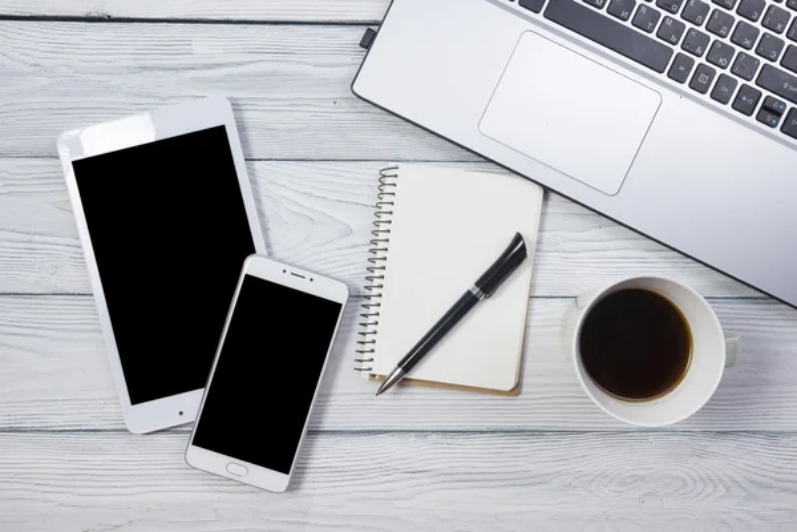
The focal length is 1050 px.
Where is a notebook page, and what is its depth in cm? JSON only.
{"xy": [449, 266], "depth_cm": 70.5}
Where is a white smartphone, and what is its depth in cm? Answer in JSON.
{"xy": [266, 375], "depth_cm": 70.3}
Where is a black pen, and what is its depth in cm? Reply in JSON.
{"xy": [461, 309], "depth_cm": 69.5}
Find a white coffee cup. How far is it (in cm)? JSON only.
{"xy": [699, 362], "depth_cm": 64.8}
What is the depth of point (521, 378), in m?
0.711
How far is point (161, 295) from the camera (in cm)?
70.5
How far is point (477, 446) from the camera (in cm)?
71.3
